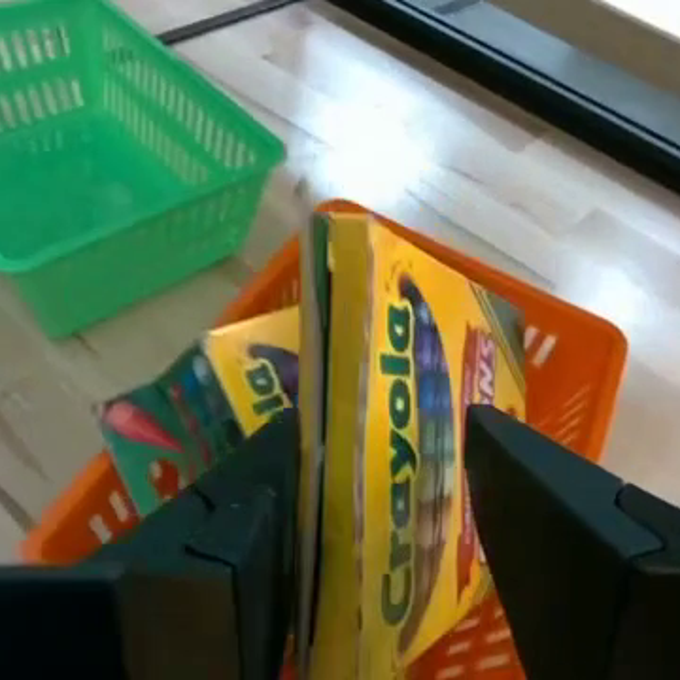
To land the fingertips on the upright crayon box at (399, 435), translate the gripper 1 mm left, 8 mm up and 12 mm back.
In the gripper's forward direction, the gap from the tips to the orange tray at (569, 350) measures 92 mm.
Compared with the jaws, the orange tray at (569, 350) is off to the right.
